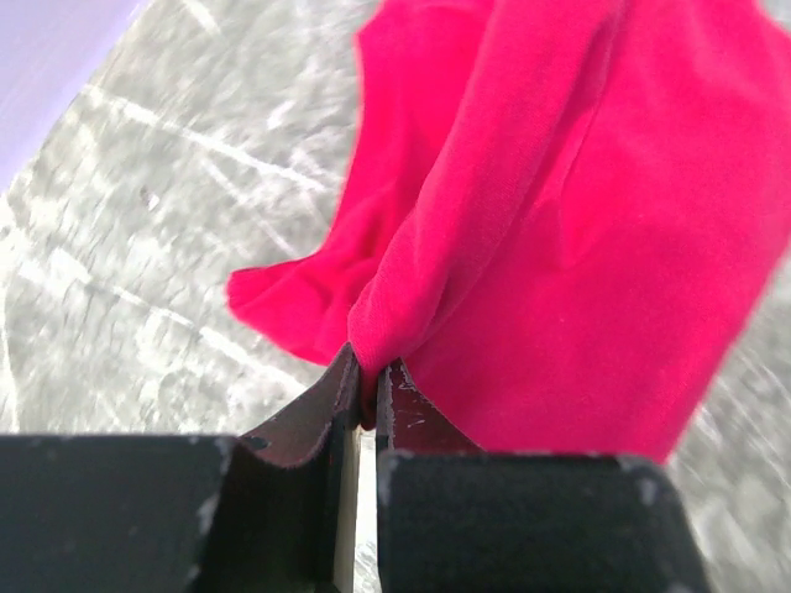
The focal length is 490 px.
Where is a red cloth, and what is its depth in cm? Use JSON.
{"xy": [559, 234], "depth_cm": 21.3}
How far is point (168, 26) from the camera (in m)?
0.298
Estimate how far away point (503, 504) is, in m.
0.031
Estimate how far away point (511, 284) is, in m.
0.213
